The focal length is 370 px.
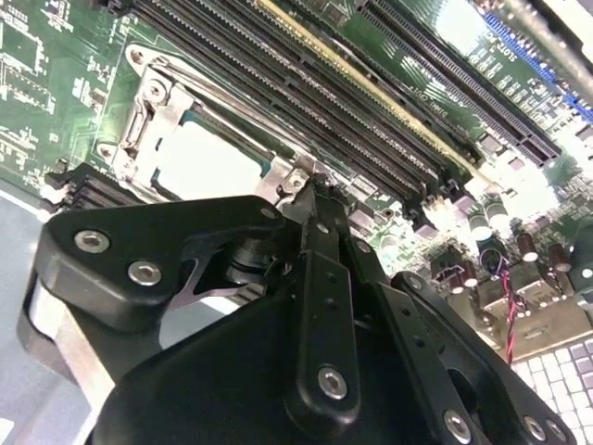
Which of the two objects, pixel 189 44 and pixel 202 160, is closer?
pixel 189 44

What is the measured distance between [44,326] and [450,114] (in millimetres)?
142

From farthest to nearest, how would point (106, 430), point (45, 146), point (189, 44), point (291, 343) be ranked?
point (45, 146) → point (189, 44) → point (291, 343) → point (106, 430)

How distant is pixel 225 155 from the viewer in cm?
15.9

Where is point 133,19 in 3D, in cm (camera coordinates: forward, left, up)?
(13.6, 6.0, 7.5)

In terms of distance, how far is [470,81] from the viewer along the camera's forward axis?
120mm

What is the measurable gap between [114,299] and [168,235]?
0.069 feet

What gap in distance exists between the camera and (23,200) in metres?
0.207

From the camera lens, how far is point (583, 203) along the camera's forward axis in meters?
0.151

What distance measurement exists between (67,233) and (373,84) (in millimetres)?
110

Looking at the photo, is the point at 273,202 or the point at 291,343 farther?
the point at 273,202

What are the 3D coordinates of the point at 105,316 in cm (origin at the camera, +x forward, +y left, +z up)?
(6.8, 3.5, -1.8)

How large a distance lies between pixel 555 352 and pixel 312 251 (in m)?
0.133

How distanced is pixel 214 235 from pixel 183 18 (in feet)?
0.283

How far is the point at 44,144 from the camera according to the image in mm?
184

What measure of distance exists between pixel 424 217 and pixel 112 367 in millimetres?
126

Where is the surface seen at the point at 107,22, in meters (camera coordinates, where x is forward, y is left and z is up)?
(0.138, 0.071, 0.075)

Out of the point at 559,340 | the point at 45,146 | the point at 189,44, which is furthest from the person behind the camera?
the point at 45,146

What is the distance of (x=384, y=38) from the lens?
12.5 centimetres

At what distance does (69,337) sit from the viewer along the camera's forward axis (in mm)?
69

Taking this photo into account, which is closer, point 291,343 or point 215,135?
point 291,343

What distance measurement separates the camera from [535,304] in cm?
17.3

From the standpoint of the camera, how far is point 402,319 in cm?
8.7
